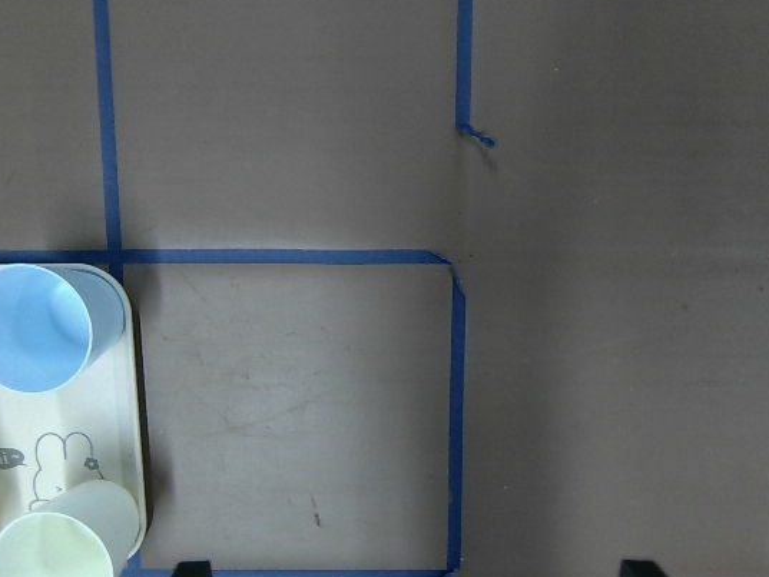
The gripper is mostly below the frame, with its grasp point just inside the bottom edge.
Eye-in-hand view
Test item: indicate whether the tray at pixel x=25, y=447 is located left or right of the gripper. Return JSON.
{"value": "left"}
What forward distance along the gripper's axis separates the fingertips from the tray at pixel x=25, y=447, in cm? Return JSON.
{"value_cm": 31.8}
